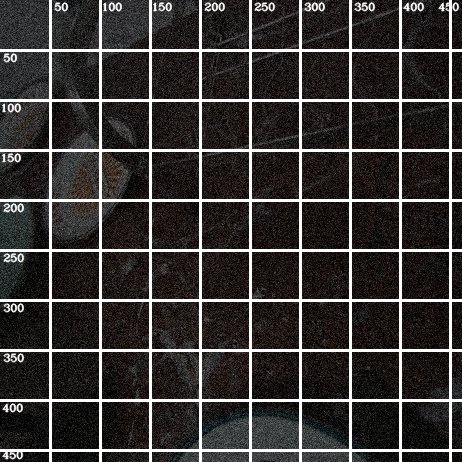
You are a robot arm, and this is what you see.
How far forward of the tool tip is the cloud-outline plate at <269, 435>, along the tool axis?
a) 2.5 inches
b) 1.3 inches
b
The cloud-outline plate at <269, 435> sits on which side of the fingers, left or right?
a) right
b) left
a
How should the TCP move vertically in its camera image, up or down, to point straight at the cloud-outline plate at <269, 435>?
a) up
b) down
b
